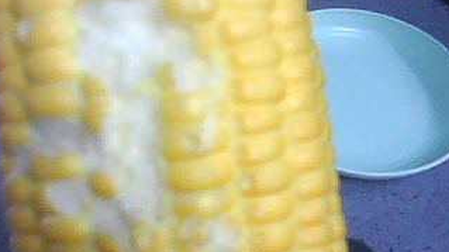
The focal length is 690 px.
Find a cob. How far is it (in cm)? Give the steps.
Position in the image: (172, 200)
Edges: (2, 159), (328, 123)
Apparent size = √((328 - 2)² + (159 - 123)²) = 328 px
Actual size ≈ 4.5 cm
Depth = focal length · actual size / apparent size = 690 · 4.5 / 328 = 9.5 cm
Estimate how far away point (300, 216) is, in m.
0.094
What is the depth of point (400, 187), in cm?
56.8
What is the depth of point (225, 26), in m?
0.088
